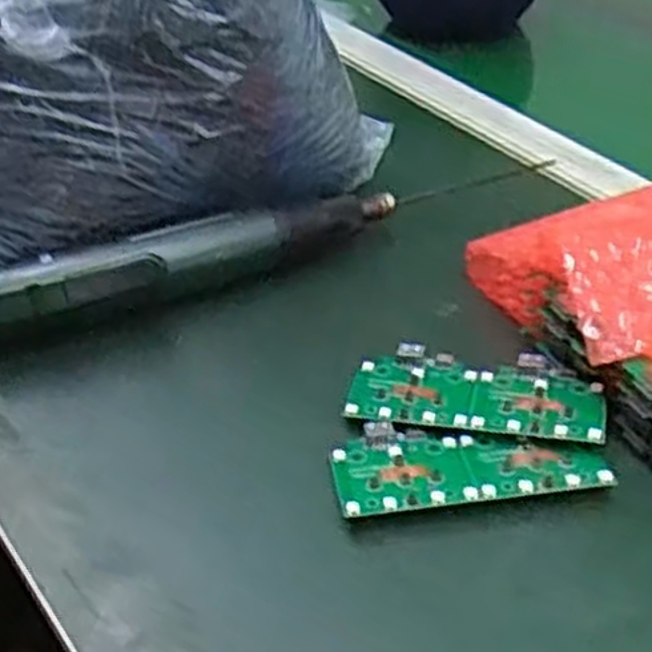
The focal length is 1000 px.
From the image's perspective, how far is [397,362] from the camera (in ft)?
1.668

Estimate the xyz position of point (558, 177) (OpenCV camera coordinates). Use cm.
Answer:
(14.1, -9.0, 62.4)

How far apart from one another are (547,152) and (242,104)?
0.222 metres

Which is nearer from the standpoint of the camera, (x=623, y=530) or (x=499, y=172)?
(x=623, y=530)

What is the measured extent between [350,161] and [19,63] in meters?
0.204

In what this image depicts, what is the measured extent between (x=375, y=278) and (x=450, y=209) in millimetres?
67

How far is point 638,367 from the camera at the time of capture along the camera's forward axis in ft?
1.471

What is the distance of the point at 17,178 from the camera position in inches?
21.22

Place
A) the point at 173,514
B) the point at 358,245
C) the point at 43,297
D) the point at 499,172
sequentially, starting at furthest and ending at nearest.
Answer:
1. the point at 499,172
2. the point at 358,245
3. the point at 43,297
4. the point at 173,514

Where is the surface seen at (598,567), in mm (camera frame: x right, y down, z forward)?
(113, 100, 417)

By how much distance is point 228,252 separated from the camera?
1.770 ft

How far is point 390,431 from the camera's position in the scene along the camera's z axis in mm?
466

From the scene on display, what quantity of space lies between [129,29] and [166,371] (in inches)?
6.99

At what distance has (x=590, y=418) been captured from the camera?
1.512ft

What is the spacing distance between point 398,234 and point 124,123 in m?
0.164

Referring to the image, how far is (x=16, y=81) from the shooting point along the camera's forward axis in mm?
533

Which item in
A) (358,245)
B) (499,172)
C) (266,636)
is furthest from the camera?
(499,172)

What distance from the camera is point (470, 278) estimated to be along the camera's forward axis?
0.558m

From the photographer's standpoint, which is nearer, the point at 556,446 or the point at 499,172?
the point at 556,446

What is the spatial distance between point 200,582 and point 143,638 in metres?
0.035

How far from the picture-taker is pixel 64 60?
0.521 meters

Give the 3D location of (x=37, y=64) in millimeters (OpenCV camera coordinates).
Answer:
(-151, -137, 521)
